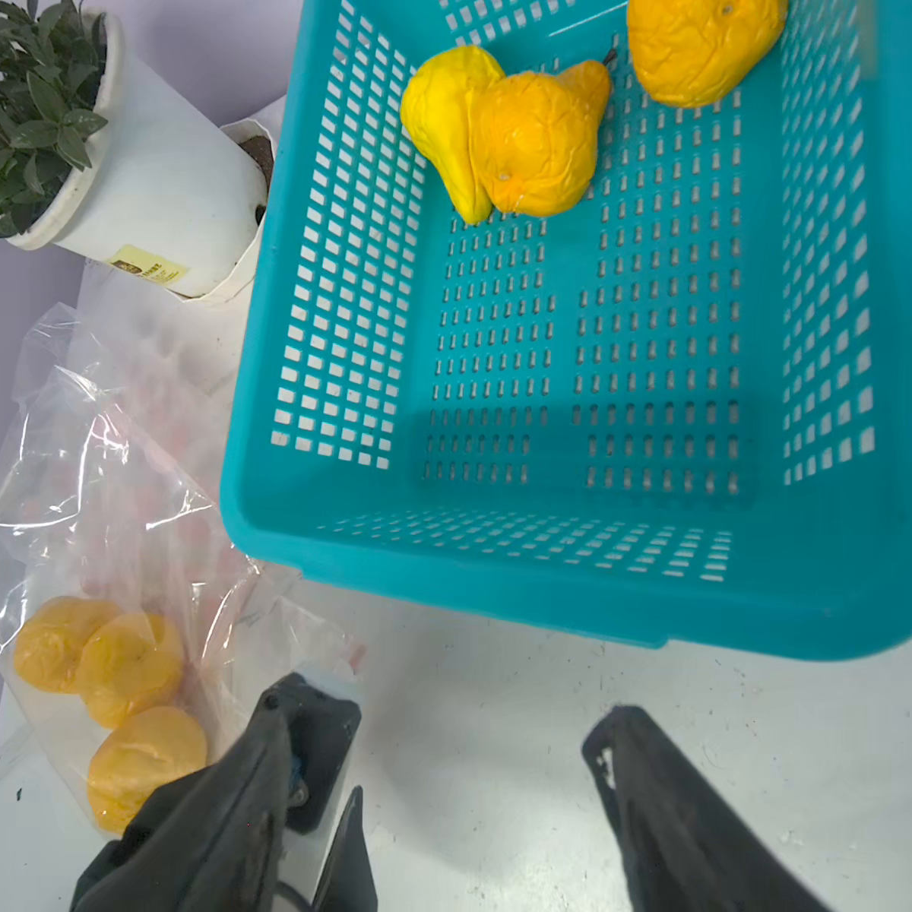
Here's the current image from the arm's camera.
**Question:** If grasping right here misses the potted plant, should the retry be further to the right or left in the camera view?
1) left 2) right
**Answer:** 1)

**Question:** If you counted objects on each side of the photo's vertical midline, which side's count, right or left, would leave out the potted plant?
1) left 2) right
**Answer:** 2)

